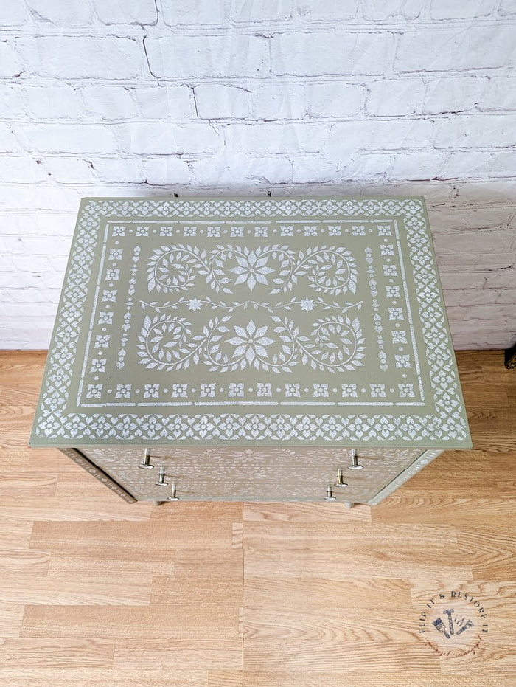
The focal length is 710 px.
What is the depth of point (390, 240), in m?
1.346
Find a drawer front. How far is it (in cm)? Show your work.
Pixel: (251, 473)
Edge pixels: (80, 449), (399, 473)
Apparent size = √((399 - 80)² + (473 - 449)²) = 320 px
Real size ≈ 64.2 cm
Depth = focal length · real size / apparent size = 710 · 64.2 / 320 = 142.4 cm
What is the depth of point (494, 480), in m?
1.805
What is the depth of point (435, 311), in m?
1.279
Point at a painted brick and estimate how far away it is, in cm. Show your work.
Pixel: (82, 57)
Edge pixels: (18, 53), (142, 60)
Apparent size = √((142 - 18)² + (60 - 53)²) = 124 px
Real size ≈ 20.8 cm
Depth = focal length · real size / apparent size = 710 · 20.8 / 124 = 119.1 cm
